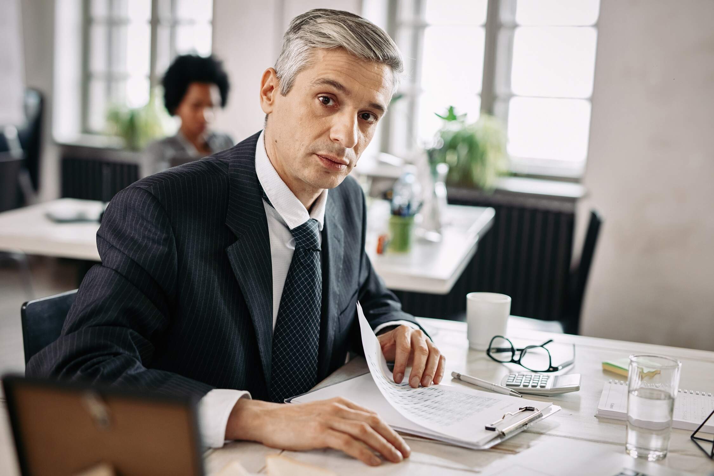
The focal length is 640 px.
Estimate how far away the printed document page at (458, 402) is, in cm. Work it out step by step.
Opposite edges: (356, 305), (560, 409)
Real size across the line of sight ≈ 39.9 cm
Size in the image = √((560 - 356)² + (409 - 305)²) = 229 px
Depth = focal length × real size / size in the image = 640 × 39.9 / 229 = 111.5 cm
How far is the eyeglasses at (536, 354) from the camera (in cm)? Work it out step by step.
Opposite edges: (486, 351), (574, 357)
Real size across the line of sight ≈ 20.2 cm
Size in the image = √((574 - 486)² + (357 - 351)²) = 88 px
Depth = focal length × real size / size in the image = 640 × 20.2 / 88 = 146.9 cm
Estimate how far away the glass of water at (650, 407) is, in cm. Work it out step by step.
Opposite edges: (655, 355), (646, 459)
Real size across the line of sight ≈ 16.0 cm
Size in the image = √((655 - 646)² + (459 - 355)²) = 104 px
Depth = focal length × real size / size in the image = 640 × 16.0 / 104 = 98.5 cm
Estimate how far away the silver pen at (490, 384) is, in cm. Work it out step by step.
Opposite edges: (451, 373), (521, 396)
Real size across the line of sight ≈ 14.3 cm
Size in the image = √((521 - 451)² + (396 - 373)²) = 74 px
Depth = focal length × real size / size in the image = 640 × 14.3 / 74 = 123.7 cm
